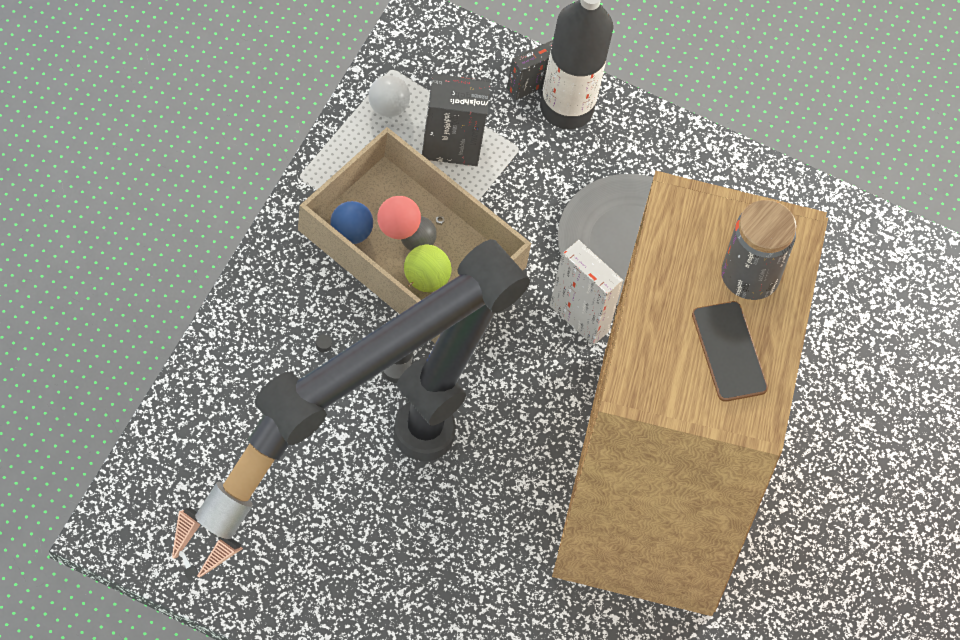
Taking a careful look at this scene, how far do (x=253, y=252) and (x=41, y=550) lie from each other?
38.42 inches

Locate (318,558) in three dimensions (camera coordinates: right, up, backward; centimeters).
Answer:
(-23.7, -35.0, -438.1)

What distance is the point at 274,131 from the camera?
18.993 ft

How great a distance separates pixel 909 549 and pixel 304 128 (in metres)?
1.797

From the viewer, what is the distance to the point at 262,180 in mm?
5734

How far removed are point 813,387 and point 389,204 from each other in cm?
71.1

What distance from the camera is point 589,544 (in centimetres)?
427.9

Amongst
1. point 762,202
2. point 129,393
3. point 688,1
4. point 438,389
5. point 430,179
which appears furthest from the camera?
point 688,1

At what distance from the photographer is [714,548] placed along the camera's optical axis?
4200mm

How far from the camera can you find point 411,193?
184.65 inches

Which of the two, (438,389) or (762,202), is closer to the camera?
(762,202)

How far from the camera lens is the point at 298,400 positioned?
4.159 meters

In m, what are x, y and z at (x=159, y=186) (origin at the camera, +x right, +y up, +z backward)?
(-0.613, 0.255, -5.706)

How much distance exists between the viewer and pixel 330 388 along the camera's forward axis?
13.655 ft

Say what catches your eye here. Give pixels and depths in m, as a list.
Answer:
- phone (729, 351): 3.980 m

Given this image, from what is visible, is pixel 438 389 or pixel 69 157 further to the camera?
pixel 69 157

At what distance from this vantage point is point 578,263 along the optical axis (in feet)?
14.669

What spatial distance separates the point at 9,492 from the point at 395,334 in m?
1.446
